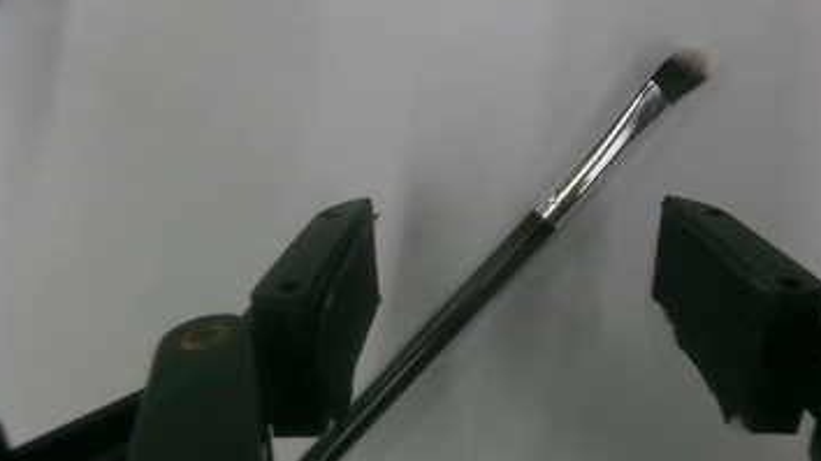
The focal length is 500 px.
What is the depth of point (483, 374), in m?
0.124
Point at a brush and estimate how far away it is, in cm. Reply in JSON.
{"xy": [678, 77], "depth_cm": 12.1}
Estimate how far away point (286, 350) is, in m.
0.066
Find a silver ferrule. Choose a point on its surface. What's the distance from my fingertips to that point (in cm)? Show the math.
Where the fingertips would meet: at (512, 234), depth ≈ 11.4 cm
Silver ferrule: at (650, 103), depth ≈ 12.2 cm
Ahead = object depth − fingertip depth = 12.2 − 11.4 = 0.8 cm
Right of the fingertips ≈ 3.4 cm
Down from the fingertips ≈ -3.1 cm
Total distance = √(ahead² + right² + down²) = √(0.8² + 3.4² + (-3.1)²) = 4.7 cm
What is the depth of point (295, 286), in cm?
6.8
